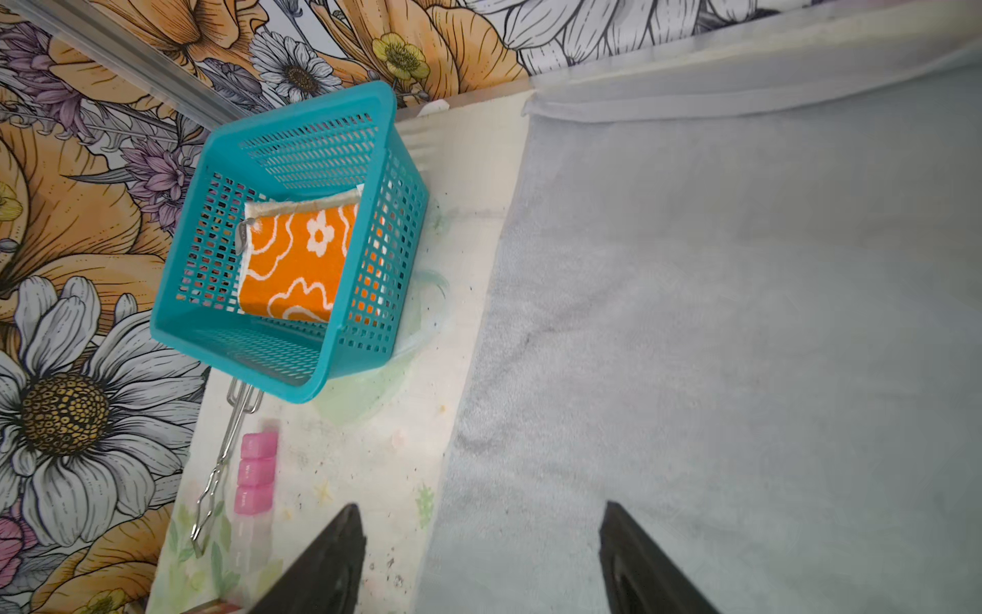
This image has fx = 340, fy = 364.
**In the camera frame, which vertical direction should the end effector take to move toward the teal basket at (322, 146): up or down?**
up

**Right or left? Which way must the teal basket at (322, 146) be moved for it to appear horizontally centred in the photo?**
right

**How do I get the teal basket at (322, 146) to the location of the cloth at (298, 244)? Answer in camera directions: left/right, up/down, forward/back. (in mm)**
47 millimeters left, 95 millimeters down and 38 millimeters forward

